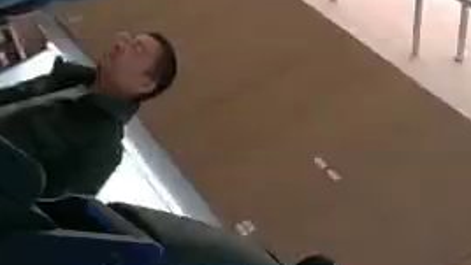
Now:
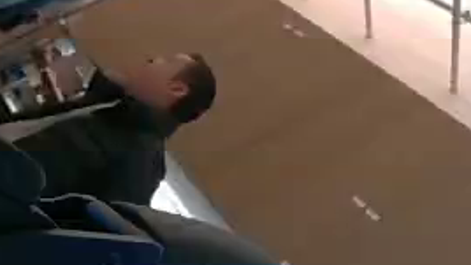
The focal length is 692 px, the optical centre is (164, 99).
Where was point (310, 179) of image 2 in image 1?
[273, 140]
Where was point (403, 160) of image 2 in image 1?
[365, 122]
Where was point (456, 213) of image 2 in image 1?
[414, 174]
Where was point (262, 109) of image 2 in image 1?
[227, 70]
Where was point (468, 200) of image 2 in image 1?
[426, 162]
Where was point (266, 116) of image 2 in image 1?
[230, 77]
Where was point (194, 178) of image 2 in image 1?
[158, 137]
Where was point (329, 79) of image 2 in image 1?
[294, 41]
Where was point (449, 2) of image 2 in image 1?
out of view
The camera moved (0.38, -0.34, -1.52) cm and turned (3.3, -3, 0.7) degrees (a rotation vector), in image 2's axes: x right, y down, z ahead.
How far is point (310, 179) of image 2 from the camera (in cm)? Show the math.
In image 1: (273, 140)
Lens distortion: small
Corrected for the turn = (273, 140) rotated by (-3.3, 3, -0.7) degrees = (312, 179)
Parallax in x = 312 - 310 = 2 px, too small to triangulate
Depth by eye: about 230.2 cm
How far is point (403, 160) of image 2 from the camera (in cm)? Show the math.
In image 1: (365, 122)
Lens distortion: small
Corrected for the turn = (365, 122) rotated by (-3.3, 3, -0.7) degrees = (406, 160)
Parallax in x = 406 - 403 = 3 px, too small to triangulate
Depth by eye: about 225.0 cm
